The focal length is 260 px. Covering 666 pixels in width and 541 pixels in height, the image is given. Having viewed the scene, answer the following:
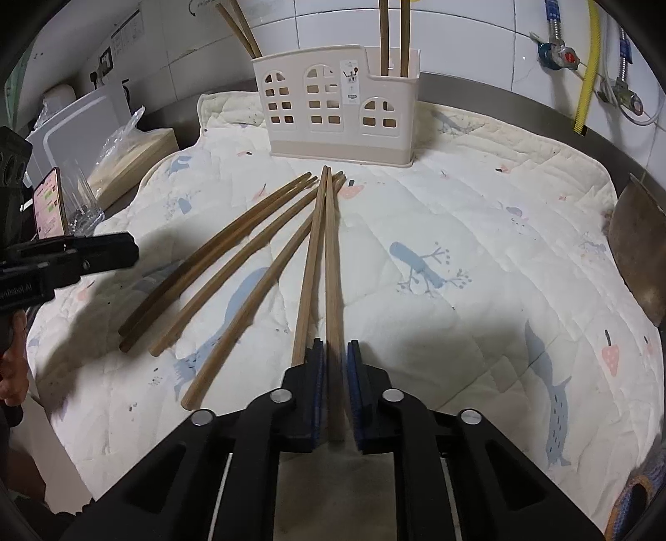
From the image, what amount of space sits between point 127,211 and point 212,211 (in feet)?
0.549

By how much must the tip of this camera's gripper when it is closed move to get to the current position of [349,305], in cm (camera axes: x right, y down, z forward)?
(0.9, -2.4, 1.2)

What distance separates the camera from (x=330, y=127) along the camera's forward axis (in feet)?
0.788

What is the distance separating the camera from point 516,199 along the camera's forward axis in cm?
20.7

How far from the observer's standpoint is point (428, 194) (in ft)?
0.692

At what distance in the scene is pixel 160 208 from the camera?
0.795ft

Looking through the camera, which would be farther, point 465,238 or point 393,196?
point 393,196

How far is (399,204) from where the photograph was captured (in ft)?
0.662

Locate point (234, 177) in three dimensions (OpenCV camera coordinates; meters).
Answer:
(-0.113, -0.122, 0.266)

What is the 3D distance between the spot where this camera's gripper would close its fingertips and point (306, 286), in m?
0.042

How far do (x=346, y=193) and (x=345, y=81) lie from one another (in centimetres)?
12.0

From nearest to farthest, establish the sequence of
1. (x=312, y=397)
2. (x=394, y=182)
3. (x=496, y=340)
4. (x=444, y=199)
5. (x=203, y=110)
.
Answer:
(x=312, y=397)
(x=496, y=340)
(x=444, y=199)
(x=394, y=182)
(x=203, y=110)

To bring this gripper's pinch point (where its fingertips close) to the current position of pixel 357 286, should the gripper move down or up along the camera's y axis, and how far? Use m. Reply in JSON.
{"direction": "up", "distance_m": 0.034}

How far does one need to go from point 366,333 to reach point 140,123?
735 mm

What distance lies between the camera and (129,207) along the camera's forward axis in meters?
0.264

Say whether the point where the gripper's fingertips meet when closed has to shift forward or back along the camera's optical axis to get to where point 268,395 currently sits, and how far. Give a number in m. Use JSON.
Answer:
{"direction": "back", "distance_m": 0.056}

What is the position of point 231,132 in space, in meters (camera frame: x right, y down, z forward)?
(-0.170, -0.254, 0.354)

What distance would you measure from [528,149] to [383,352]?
338 mm

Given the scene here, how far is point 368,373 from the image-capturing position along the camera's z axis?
3.46 inches

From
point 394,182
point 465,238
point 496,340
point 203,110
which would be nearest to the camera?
point 496,340

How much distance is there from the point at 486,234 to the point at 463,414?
15.8cm

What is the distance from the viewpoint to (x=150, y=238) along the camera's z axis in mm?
205

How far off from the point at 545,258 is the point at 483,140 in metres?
0.199

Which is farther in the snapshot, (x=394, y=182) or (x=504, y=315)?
(x=394, y=182)

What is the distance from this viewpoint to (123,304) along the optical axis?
0.153 m

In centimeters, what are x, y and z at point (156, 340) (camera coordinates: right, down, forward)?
(-11.1, 3.6, 13.1)

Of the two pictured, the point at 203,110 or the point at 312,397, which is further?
the point at 203,110
